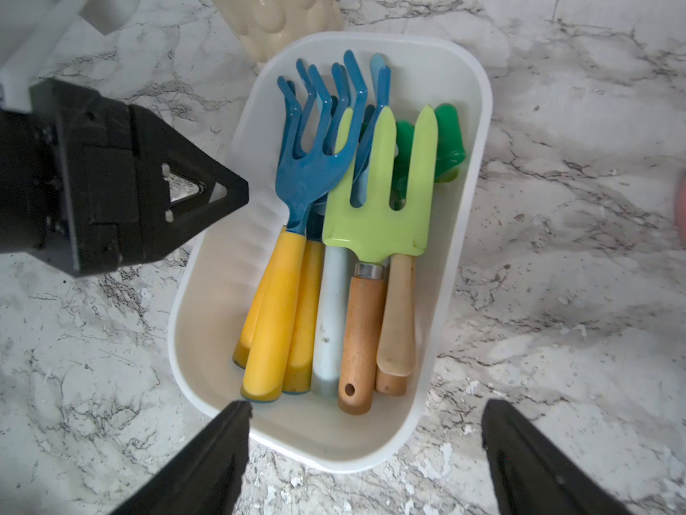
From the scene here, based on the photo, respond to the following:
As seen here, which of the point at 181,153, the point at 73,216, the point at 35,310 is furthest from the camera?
the point at 35,310

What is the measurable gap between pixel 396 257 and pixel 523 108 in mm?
164

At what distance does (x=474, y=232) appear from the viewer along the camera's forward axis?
212 mm

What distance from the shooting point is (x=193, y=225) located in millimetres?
159

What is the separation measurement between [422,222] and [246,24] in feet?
0.659

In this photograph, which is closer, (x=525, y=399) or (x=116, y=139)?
(x=116, y=139)

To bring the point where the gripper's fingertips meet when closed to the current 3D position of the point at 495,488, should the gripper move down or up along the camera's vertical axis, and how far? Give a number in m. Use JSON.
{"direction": "down", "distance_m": 0.019}

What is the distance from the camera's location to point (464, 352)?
198 millimetres

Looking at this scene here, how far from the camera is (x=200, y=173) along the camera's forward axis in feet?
0.541

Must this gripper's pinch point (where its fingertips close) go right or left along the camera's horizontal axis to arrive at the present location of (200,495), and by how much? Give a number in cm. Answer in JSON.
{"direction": "left", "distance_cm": 4.2}

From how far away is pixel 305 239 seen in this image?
201 millimetres

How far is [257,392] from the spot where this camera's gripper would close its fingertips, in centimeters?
10.5

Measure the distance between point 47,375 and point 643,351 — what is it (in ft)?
1.603

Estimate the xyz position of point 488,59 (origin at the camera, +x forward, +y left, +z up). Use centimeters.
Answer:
(23.7, -12.4, 15.7)

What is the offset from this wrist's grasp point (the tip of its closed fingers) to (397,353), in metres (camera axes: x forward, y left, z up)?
(0.063, -0.024, 0.001)

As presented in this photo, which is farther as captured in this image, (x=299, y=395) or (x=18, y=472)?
(x=18, y=472)

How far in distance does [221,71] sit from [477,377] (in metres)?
0.363

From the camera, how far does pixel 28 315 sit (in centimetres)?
31.6

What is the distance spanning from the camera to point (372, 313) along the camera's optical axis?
0.573ft

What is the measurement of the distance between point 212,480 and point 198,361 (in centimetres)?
12.8

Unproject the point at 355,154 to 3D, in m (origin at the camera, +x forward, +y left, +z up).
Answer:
(0.192, -0.009, 0.064)

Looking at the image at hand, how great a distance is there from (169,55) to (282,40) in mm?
195

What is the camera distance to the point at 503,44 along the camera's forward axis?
0.774ft

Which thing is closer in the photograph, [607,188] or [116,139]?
[116,139]

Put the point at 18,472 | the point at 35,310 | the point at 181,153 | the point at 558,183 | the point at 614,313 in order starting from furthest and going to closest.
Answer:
the point at 35,310
the point at 18,472
the point at 558,183
the point at 614,313
the point at 181,153

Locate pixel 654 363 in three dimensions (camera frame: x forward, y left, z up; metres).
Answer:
(0.167, -0.193, -0.061)

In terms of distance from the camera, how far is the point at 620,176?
0.630 feet
